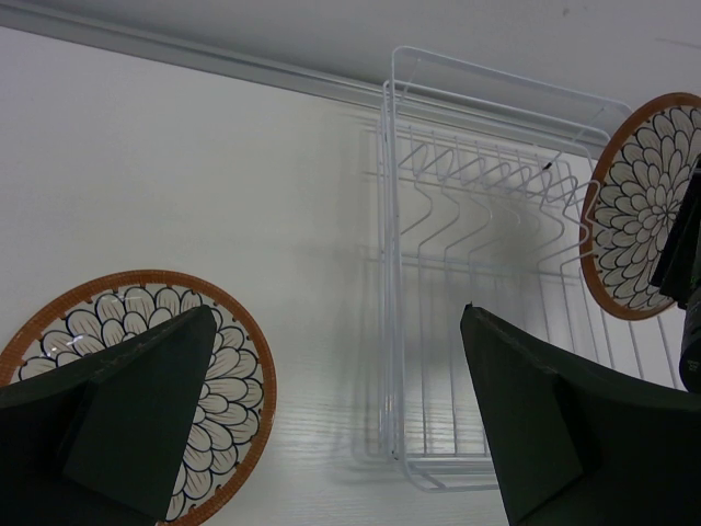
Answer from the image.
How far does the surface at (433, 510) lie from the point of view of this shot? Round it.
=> Approximately 38 cm
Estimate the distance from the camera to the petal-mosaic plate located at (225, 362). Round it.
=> Approximately 37 cm
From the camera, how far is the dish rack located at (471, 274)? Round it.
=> Approximately 49 cm
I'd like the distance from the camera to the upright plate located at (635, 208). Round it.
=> Approximately 39 cm
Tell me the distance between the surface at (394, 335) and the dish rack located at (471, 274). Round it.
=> Approximately 12 cm
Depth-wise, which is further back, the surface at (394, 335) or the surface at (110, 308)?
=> The surface at (394, 335)
